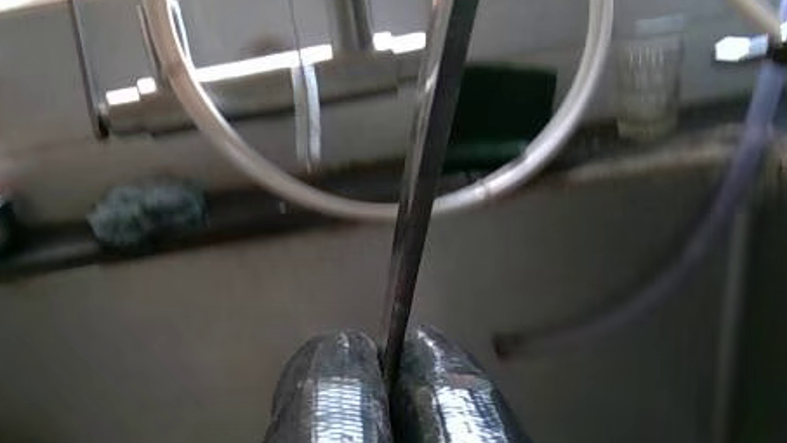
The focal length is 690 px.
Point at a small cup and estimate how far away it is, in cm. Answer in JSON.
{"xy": [652, 58], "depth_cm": 37.2}
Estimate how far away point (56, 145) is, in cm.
40.9
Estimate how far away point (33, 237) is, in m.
0.410
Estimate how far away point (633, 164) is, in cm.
37.1
